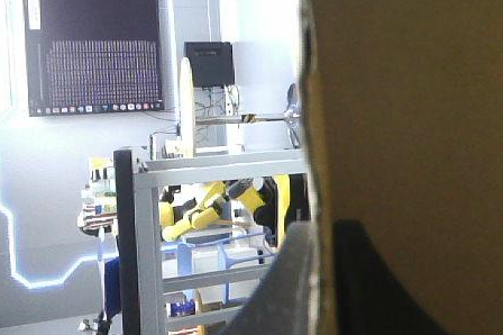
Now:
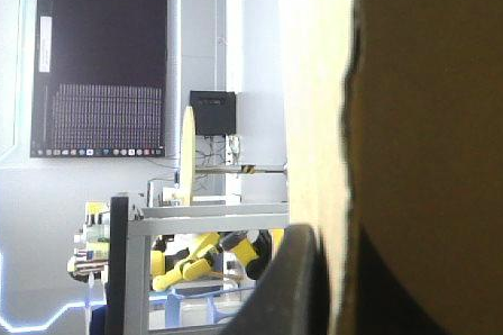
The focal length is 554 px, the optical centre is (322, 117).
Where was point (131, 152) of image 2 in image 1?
[131, 107]
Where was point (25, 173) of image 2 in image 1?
[26, 133]
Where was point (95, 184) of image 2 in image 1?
[98, 140]
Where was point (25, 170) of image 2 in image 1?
[25, 129]
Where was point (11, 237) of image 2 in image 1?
[19, 196]
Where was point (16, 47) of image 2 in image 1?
[4, 5]
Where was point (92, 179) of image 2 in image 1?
[94, 135]
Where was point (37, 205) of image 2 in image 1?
[41, 163]
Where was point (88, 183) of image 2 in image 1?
[90, 140]
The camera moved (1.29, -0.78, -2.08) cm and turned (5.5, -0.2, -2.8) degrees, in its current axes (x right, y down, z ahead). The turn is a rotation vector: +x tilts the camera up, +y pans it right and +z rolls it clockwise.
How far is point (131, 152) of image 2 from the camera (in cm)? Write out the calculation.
Match in image 1: (131, 107)
Lens distortion: small
Corrected for the turn = (131, 107) rotated by (-5.5, 0.2, 2.8) degrees = (132, 151)
Shift in x = 132 − 131 = 1 px, too small to triangulate
Depth ≈ 377.2 cm
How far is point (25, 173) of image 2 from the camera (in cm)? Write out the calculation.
Match in image 1: (26, 133)
Lens distortion: small
Corrected for the turn = (26, 133) rotated by (-5.5, 0.2, 2.8) degrees = (25, 172)
Shift in y = 172 − 173 = -1 px, too small to triangulate
Depth ≈ 359.9 cm
